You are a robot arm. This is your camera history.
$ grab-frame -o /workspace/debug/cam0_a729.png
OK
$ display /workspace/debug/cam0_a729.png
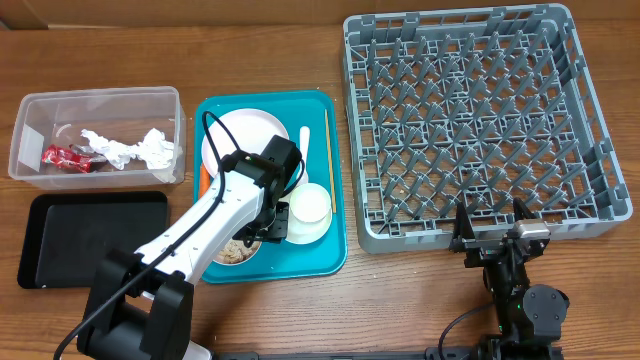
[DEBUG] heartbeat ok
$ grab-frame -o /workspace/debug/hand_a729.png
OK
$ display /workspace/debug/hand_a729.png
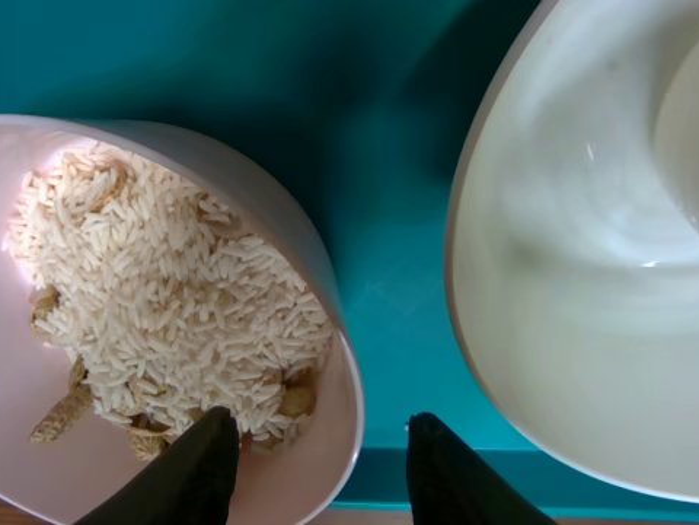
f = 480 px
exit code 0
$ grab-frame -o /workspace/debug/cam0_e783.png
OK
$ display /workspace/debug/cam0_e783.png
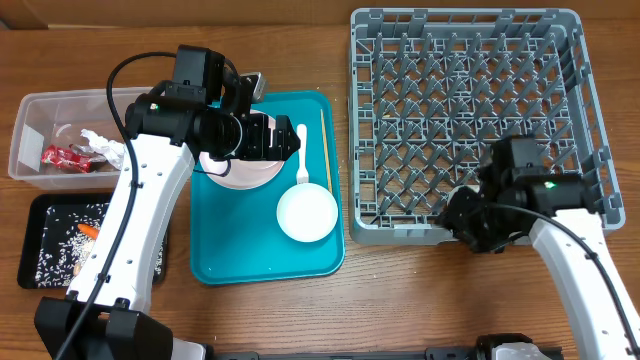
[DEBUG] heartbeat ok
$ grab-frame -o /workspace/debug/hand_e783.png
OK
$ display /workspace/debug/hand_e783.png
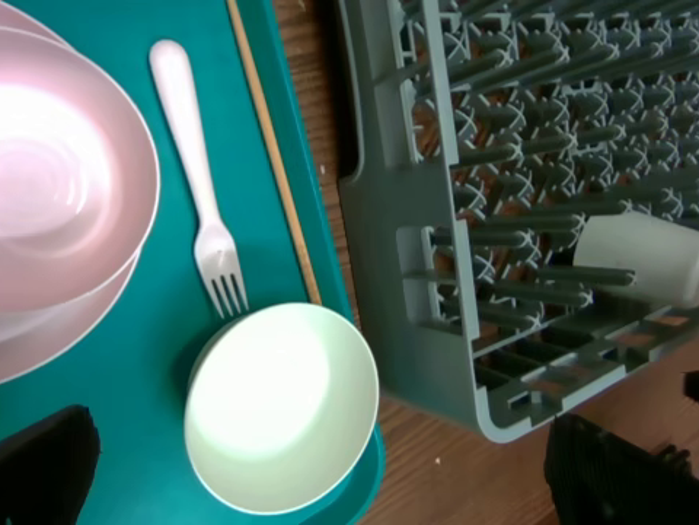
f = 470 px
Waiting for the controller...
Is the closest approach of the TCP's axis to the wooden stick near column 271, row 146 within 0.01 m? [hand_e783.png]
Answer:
no
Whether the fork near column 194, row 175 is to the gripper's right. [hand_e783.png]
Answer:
no
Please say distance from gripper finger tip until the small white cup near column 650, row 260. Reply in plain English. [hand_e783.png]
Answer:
The gap from the gripper tips to the small white cup near column 650, row 260 is around 0.365 m.
